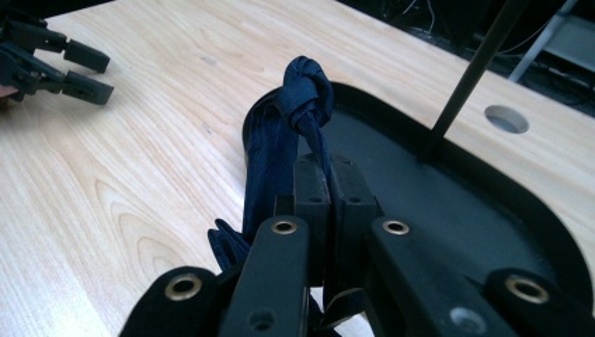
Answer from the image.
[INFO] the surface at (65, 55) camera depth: 33 cm
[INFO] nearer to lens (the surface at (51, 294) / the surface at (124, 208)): the surface at (51, 294)
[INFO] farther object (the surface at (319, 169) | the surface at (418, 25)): the surface at (418, 25)
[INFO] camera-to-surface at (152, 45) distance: 41 cm
